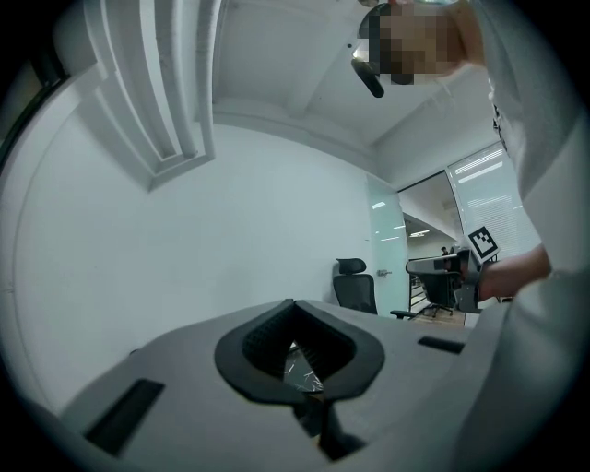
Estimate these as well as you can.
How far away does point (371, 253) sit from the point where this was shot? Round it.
163 centimeters
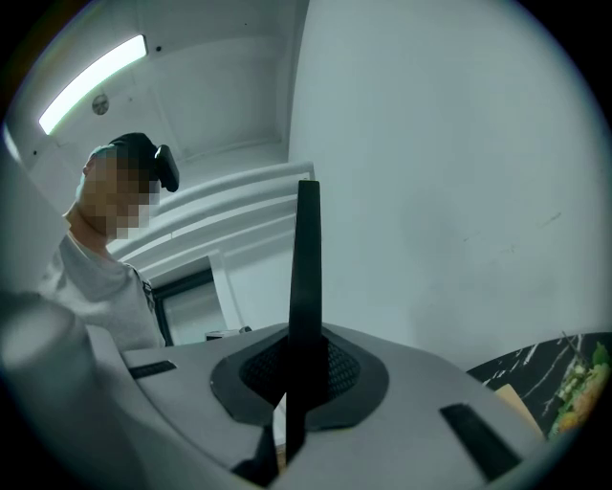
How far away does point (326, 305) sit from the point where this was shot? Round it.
121 centimeters
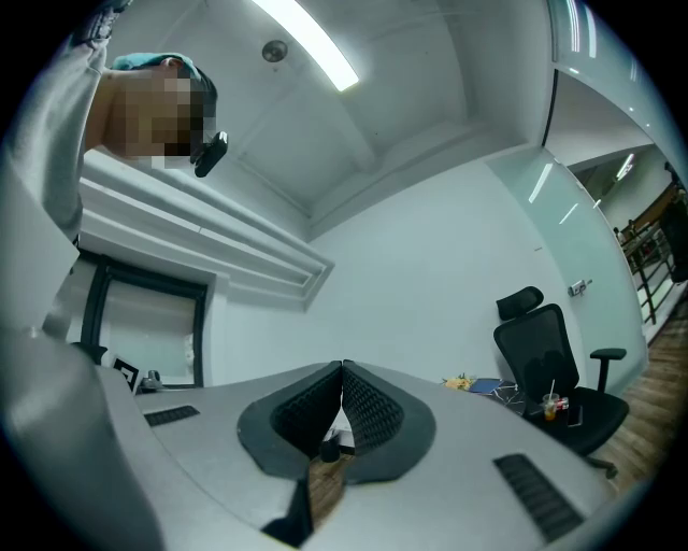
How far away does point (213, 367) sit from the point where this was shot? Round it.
85 centimeters
